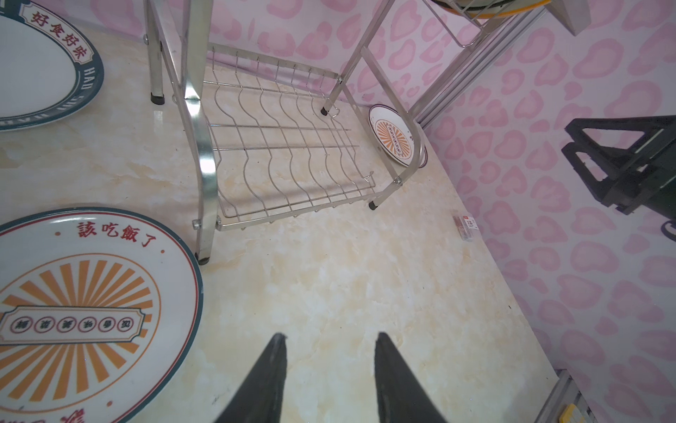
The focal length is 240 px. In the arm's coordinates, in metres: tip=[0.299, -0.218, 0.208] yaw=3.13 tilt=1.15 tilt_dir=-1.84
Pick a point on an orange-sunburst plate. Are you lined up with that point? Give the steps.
Orange-sunburst plate: at (102, 279)
Spot straight below the gripper: (226, 374)
Offset right in the picture ≈ -0.126 m
Offset up in the picture ≈ 0.067 m
Picture right, in the arm's axes = (cos(yaw), sin(yaw)) = (cos(3.13), sin(3.13)) = (-1.000, 0.012)
Picture up, in the arm's axes = (-sin(yaw), cos(yaw)) = (-0.012, -1.000)
Move = offset right × picture right + offset up × picture up = -0.126 × (-1.000, 0.012) + 0.067 × (-0.012, -1.000) = (0.125, -0.069) m
Goal = tip + move = (0.299, -0.218) + (0.125, -0.069) = (0.424, -0.287) m
Length of the move = √(0.125² + (-0.069)²) = 0.143 m
Lined up (within 0.02 m)? 0.143 ≥ 0.02, so no
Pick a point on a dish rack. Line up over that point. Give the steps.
Dish rack: at (315, 178)
Spot straight below the gripper: (226, 374)
Offset right in the picture ≈ 0.086 m
Offset up in the picture ≈ 0.275 m
Picture right, in the arm's axes = (cos(yaw), sin(yaw)) = (cos(3.13), sin(3.13)) = (-1.000, 0.012)
Picture up, in the arm's axes = (-sin(yaw), cos(yaw)) = (-0.012, -1.000)
Move = offset right × picture right + offset up × picture up = 0.086 × (-1.000, 0.012) + 0.275 × (-0.012, -1.000) = (-0.089, -0.274) m
Goal = tip + move = (0.299, -0.218) + (-0.089, -0.274) = (0.210, -0.492) m
Length of the move = √((-0.089)² + (-0.274)²) = 0.288 m
Already lined up (within 0.02 m)? 0.288 ≥ 0.02, so no
